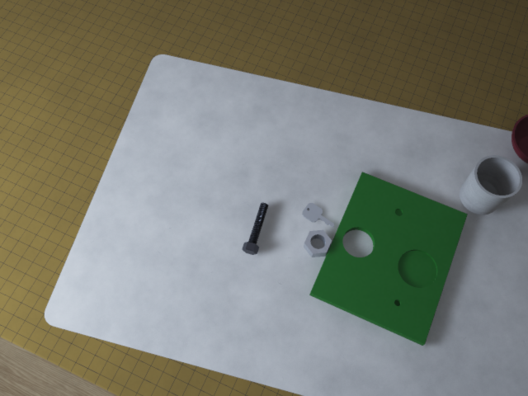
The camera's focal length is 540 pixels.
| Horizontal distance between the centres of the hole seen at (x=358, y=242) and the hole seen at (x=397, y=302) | 9.3 cm |
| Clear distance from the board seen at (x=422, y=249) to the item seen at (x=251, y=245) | 8.5 cm |
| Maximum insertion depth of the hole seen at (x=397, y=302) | 0.5 cm |
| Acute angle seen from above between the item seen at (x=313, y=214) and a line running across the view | 36° |
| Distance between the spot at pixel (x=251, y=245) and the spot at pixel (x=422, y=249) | 23.0 cm |
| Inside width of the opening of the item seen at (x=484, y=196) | 5.6 cm |
